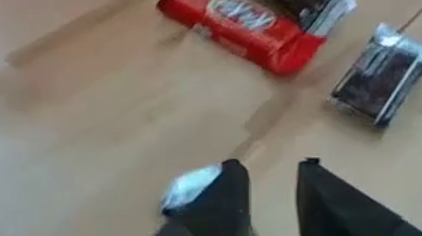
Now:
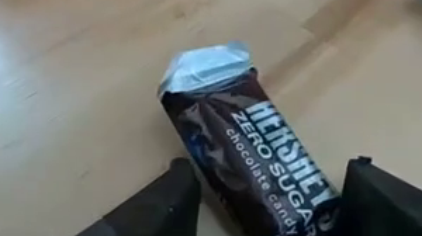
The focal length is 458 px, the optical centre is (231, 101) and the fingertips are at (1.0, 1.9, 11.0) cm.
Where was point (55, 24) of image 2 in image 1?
[54, 128]
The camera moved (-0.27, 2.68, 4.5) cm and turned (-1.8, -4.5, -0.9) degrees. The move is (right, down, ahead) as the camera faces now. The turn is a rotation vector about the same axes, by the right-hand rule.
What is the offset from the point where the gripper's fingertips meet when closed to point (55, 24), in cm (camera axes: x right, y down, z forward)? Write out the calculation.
Match in image 1: (54, 128)
Lens distortion: small
Without the rotation = (54, 128) rotated by (1.8, 4.5, 0.9) degrees = (94, 111)
Shift in y = 111 - 24 = 87 px
Pixels from centre = 111 - 101 = 10 px
Depth = (focal length · move down - pixels from centre · move ahead) / shift = (458 · 2.68 - 10 · 4.5) / 87 = (1227.44 - 45) / 87 = 1182.44 / 87 = 13.6 cm
Right of the camera = (x - centre x) · depth / focal length = (55 - 231) · 13.6 / 458 = -5.2 cm
Down from the camera = (y - centre y) · depth / focal length = (24 - 101) · 13.6 / 458 = -2.3 cm
From the fingertips = (right, down, depth) - fingertips = (-5.2, -2.3, 13.6) - (1.0, 1.9, 11.0) = (-6.2, -4.2, 2.6) cm
Would the fingertips close on that exact spot? no
